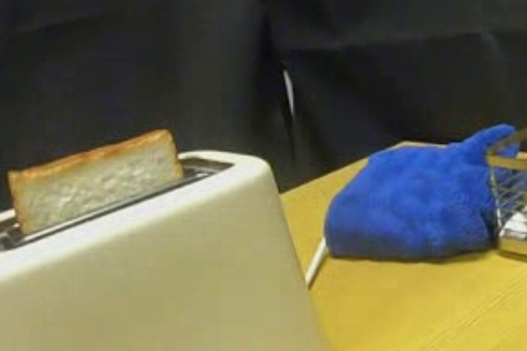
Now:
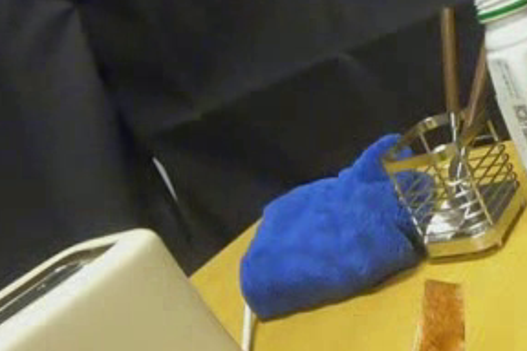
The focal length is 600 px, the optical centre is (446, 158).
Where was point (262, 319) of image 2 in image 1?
[333, 255]
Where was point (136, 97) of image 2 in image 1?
[286, 13]
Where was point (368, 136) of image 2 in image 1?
[485, 118]
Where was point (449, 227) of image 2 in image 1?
[525, 229]
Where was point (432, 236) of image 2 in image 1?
[508, 232]
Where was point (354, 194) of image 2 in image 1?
[453, 170]
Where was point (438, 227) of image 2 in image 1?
[516, 225]
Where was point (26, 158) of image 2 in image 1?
[162, 47]
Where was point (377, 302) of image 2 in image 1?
[437, 273]
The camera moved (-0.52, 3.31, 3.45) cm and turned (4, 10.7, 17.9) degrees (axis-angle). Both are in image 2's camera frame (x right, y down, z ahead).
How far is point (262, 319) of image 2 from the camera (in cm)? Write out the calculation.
In image 1: (333, 255)
Lens distortion: too large to triangulate
Estimated depth ≈ 47.9 cm
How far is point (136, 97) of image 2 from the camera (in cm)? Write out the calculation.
In image 1: (286, 13)
Lens distortion: too large to triangulate
Estimated depth ≈ 100.6 cm
